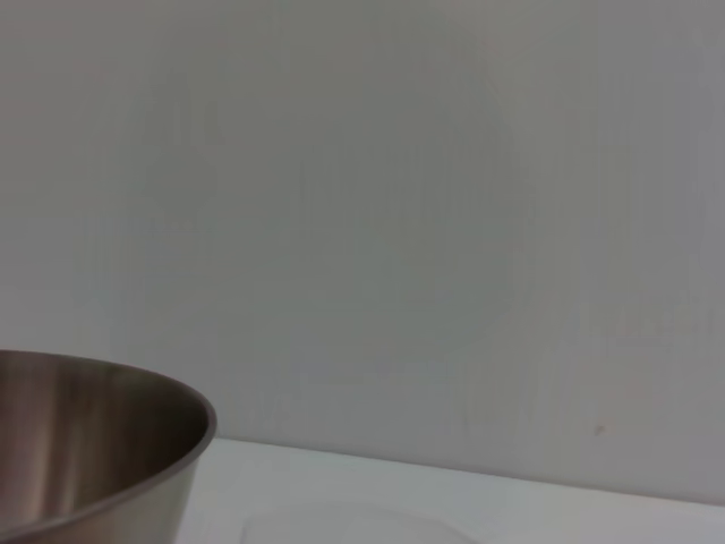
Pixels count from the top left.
viewer distance to the surface at (116, 391): 30 cm.
the surface at (289, 510) minus the surface at (154, 441) depth: 11 cm.
depth at the surface at (83, 130): 48 cm.
lens-to-surface at (74, 108) distance: 48 cm.
the surface at (222, 190) z-depth: 47 cm.
depth of the surface at (360, 224): 46 cm.
the surface at (116, 391) / the surface at (222, 190) distance: 20 cm.
